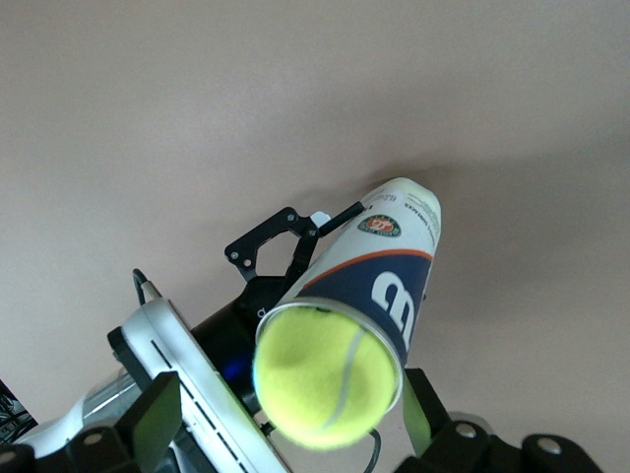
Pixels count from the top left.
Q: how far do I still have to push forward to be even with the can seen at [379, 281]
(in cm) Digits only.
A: 3.7
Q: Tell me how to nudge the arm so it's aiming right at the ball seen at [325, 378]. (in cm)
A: 1.4 to the right, 0.2 down
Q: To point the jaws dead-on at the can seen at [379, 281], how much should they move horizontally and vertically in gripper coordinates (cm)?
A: 4.3 to the right, 3.3 up
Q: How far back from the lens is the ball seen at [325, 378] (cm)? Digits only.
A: 16.6
